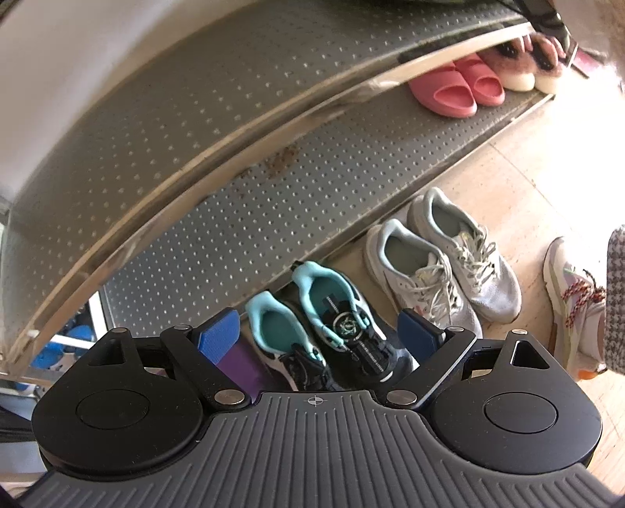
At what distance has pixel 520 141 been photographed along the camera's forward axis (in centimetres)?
50.3

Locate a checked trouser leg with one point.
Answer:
(615, 301)

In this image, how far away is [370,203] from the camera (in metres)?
0.451

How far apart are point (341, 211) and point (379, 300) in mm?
150

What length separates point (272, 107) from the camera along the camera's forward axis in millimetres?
205

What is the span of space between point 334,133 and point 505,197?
0.350 m

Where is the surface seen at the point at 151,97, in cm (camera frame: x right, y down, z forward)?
(-18.6, -16.8, 25.6)

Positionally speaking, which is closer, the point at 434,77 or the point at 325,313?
the point at 325,313

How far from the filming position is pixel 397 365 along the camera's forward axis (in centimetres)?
35.1

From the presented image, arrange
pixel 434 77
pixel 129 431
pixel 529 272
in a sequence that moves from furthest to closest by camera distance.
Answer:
pixel 434 77 > pixel 529 272 > pixel 129 431

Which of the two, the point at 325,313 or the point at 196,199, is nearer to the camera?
the point at 196,199

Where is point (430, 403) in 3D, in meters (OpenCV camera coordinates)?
(0.028, 0.039, 0.062)

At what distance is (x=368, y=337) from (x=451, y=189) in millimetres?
318

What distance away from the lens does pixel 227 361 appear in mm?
423

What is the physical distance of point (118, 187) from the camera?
0.210 metres

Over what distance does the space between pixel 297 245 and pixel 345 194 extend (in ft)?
0.376

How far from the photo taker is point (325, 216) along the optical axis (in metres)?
0.456

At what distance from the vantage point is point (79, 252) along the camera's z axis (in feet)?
0.634

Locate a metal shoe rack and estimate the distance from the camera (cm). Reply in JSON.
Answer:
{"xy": [203, 129], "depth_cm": 21.1}
